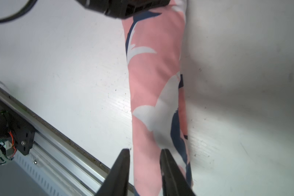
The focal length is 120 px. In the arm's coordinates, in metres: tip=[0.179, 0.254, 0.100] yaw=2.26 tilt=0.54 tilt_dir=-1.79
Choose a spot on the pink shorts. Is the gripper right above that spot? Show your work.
Pink shorts: pixel (154, 82)
Going straight down, the gripper lands at: (151, 143)
Offset right in the image ≈ -0.001 m
Offset up in the image ≈ 0.051 m
Image right, in the arm's axes = (cos(yaw), sin(yaw)) = (cos(2.26), sin(2.26)) = (-0.636, 0.772)
Image up, in the arm's axes = (-sin(yaw), cos(yaw)) = (-0.772, -0.636)
Move = offset right × image right + offset up × image up = -0.001 × (-0.636, 0.772) + 0.051 × (-0.772, -0.636) = (-0.039, -0.033) m
Target = tip + move = (0.179, 0.254) + (-0.039, -0.033) = (0.140, 0.221) m
Distance to move = √((-0.039)² + (-0.033)²) = 0.051 m
Lined up (within 0.02 m)? 0.051 ≥ 0.02, so no
